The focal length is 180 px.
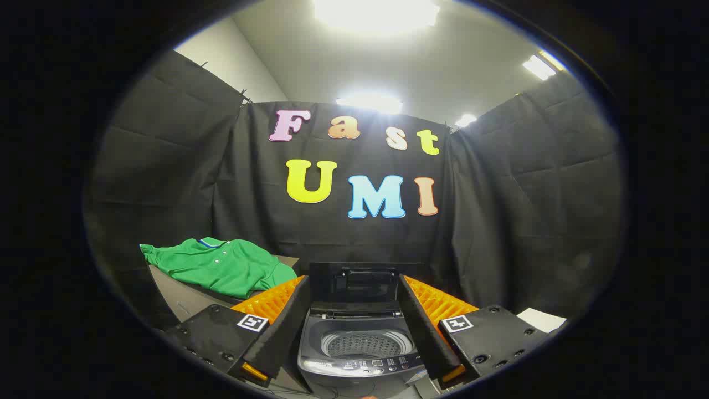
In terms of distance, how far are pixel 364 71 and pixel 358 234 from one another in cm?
238.6

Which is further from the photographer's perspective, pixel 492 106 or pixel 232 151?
pixel 492 106

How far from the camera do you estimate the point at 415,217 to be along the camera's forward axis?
3.720ft

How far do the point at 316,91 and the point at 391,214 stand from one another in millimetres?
2563

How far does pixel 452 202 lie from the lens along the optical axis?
1.141 m

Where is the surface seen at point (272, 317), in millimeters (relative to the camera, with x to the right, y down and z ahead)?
(-50, 72, 76)

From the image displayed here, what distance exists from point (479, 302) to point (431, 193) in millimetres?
886

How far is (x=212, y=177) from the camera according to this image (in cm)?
84.6

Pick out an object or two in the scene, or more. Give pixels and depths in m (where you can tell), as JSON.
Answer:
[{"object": "table", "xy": [178, 297]}, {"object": "small grey top-loading washing machine", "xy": [360, 349]}, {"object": "green polo shirt", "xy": [221, 265], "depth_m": 0.285}, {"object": "white sheet", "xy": [543, 318]}]

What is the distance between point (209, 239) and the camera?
0.393 meters

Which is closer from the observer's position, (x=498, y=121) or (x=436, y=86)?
(x=498, y=121)

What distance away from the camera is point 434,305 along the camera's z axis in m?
0.094

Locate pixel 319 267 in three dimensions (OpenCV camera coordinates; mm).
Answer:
(-114, 200, 489)

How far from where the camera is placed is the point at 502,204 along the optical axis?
826 mm

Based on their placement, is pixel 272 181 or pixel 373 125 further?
pixel 373 125

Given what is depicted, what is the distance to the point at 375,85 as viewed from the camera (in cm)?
203.4

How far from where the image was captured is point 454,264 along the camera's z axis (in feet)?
3.147

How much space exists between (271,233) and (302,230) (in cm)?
20.3
